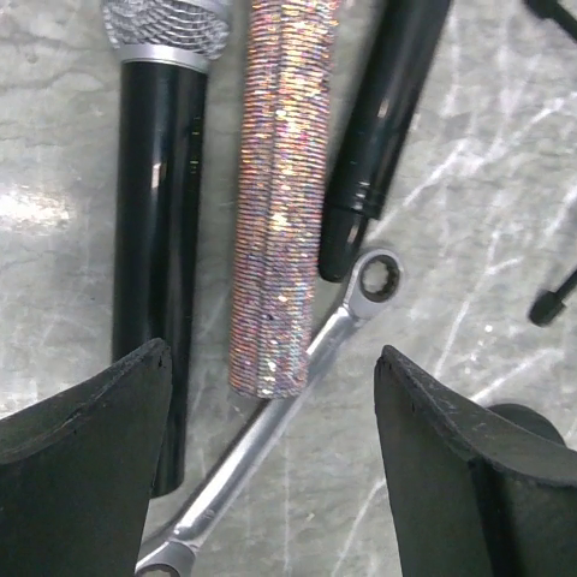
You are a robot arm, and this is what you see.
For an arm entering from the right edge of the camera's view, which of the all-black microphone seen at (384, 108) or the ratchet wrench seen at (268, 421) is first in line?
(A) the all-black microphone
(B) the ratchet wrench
(A)
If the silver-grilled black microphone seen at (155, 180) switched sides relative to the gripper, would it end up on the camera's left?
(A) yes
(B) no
(B)
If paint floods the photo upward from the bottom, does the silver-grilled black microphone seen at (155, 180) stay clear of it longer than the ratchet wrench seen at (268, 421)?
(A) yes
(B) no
(A)
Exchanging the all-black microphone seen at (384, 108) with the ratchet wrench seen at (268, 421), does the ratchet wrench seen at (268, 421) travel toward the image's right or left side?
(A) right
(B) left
(A)
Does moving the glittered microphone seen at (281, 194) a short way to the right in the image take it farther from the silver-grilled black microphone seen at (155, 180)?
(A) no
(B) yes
(B)
